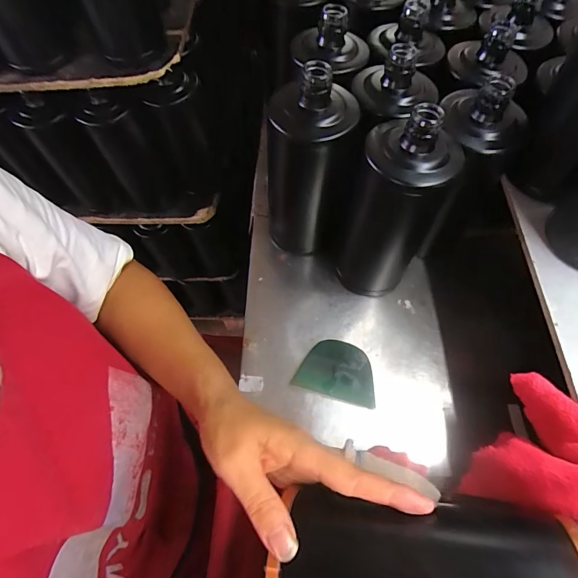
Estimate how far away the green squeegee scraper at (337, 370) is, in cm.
37.2
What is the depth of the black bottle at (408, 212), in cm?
35.6
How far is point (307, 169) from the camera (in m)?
0.340
